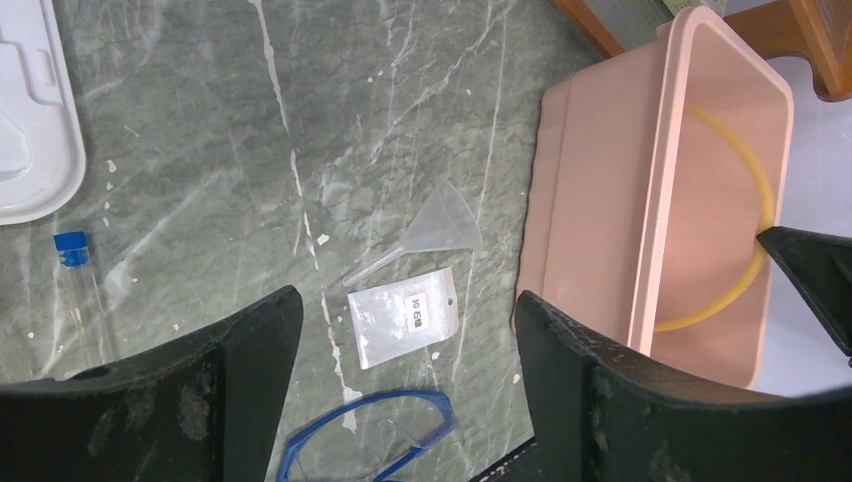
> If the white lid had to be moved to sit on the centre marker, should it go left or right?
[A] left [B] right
[B]
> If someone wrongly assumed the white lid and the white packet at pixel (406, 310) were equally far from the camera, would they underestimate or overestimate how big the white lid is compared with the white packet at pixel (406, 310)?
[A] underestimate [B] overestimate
[B]
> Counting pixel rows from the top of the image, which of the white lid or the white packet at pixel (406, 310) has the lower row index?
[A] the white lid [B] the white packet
[A]
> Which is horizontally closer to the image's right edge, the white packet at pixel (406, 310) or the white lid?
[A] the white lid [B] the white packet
[B]
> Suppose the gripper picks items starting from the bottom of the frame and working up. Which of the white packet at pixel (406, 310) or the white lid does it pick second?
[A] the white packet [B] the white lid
[B]
